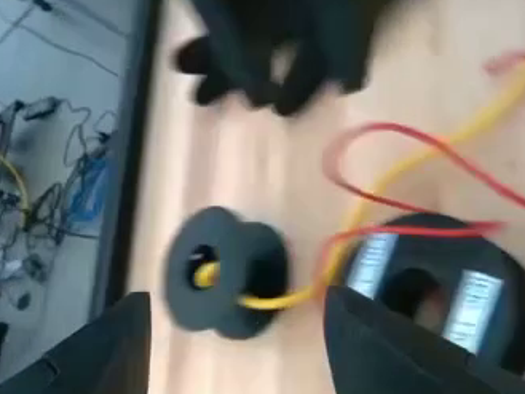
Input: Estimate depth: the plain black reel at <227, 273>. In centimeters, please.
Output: About 25.8 centimeters.
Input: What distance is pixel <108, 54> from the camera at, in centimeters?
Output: Looks like 230.5 centimeters.
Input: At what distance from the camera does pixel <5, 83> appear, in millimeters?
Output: Around 3209 millimeters.
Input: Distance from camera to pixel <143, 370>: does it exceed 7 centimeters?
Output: yes
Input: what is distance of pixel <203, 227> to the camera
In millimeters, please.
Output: Maybe 281 millimeters.
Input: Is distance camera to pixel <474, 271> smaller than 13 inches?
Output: yes
